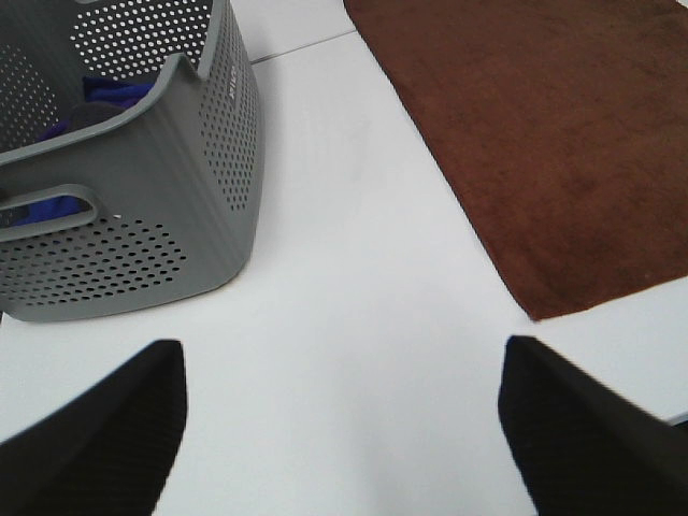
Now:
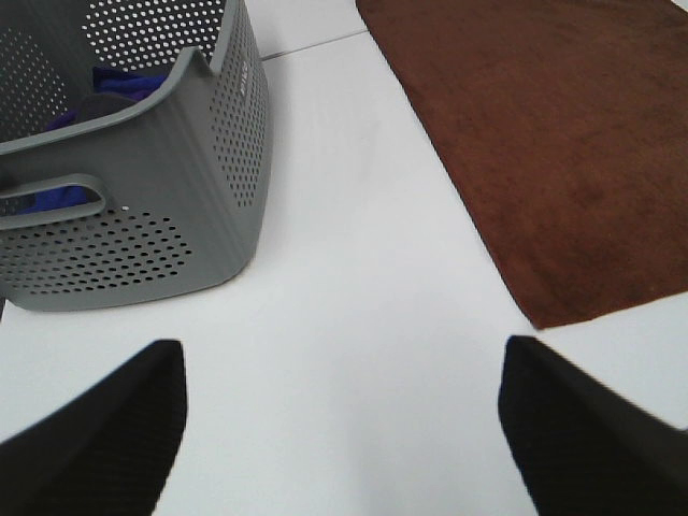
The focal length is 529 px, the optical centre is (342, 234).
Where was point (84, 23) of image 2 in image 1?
[72, 33]
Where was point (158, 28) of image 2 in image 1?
[146, 36]
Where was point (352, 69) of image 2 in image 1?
[341, 69]
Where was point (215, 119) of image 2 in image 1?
[205, 125]
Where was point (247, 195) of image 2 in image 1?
[241, 198]
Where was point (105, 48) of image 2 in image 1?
[95, 58]
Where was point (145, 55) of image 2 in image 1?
[135, 63]
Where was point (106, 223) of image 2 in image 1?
[99, 231]
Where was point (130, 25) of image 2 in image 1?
[118, 33]
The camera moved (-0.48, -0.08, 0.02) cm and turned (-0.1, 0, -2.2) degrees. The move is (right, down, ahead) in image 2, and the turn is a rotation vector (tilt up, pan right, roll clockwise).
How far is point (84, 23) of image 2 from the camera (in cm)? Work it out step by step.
Match in image 1: (72, 33)
Lens distortion: small
Corrected for the turn = (72, 33) rotated by (0.1, 0, 2.2) degrees = (80, 22)
Shift in x = 80 - 84 = -4 px, too small to triangulate
Estimated depth ≈ 62.2 cm
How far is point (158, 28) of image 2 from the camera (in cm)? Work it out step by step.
Match in image 1: (146, 36)
Lens distortion: small
Corrected for the turn = (146, 36) rotated by (0.1, 0, 2.2) degrees = (154, 28)
Shift in x = 154 - 158 = -4 px, too small to triangulate
Estimated depth ≈ 64.0 cm
